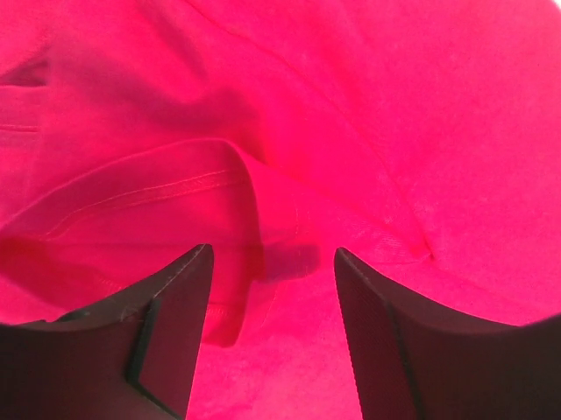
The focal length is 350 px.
The approach depth from the fingertips to the crimson cloth seen at (279, 133) is about 52 mm.
